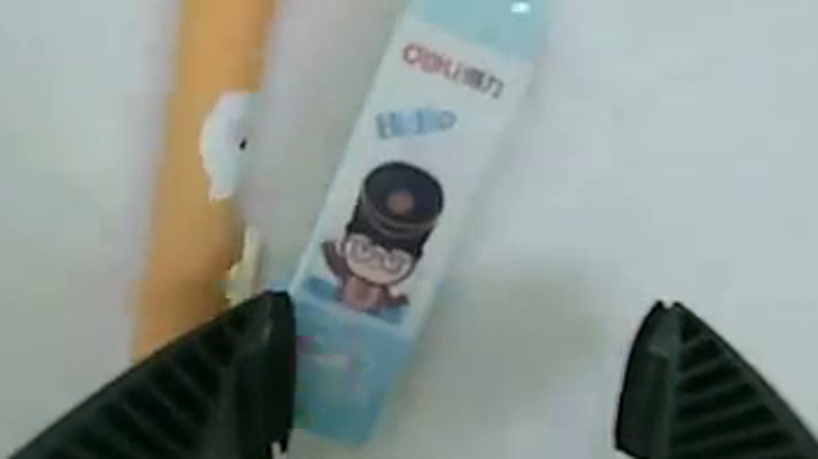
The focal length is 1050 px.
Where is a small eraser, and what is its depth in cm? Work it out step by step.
Pixel: (450, 85)
Endpoints: (340, 166), (467, 219)
Span in the image = √((467 − 340)² + (219 − 166)²) = 138 px
Physical span ≈ 1.9 cm
Depth = focal length × physical span ÷ span in the image = 1050 × 1.9 ÷ 138 = 14.5 cm
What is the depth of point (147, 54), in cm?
14.5
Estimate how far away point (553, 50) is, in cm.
14.2
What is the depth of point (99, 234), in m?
0.150
